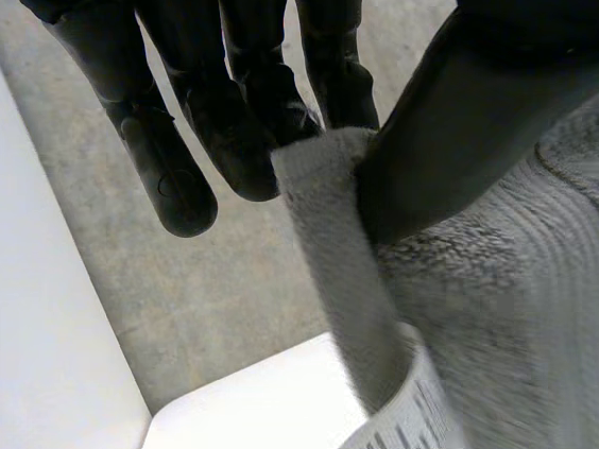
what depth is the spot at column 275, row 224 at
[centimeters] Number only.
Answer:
71.7
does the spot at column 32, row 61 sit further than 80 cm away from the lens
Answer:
no
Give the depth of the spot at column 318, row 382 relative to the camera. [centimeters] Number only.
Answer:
56.9
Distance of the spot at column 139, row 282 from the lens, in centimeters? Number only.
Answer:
68.1
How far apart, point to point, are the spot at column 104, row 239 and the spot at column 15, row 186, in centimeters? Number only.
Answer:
15.6
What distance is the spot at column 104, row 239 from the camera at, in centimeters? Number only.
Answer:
67.0
